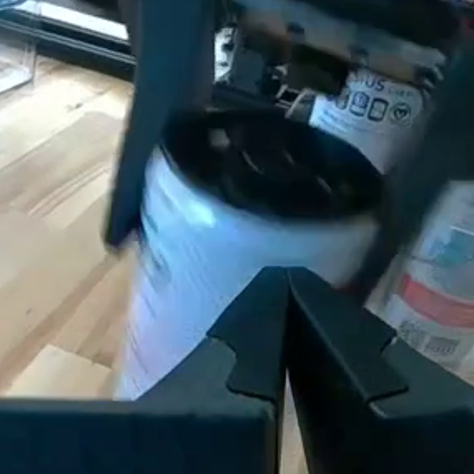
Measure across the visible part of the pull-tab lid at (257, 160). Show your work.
Actual span ≈ 5.5 cm
Opposite edges: (170, 125), (374, 207)
Span in the image = √((374 − 170)² + (207 − 125)²) = 220 px
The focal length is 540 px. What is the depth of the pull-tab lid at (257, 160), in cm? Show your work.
Depth = focal length × actual span / span in the image = 540 × 5.5 / 220 = 13.5 cm
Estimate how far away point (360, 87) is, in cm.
23.2
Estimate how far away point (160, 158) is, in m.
0.132
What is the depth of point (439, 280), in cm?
26.9
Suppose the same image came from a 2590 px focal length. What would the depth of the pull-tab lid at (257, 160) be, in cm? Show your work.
Depth = focal length × actual span / span in the image = 2590 × 5.5 / 220 = 64.8 cm
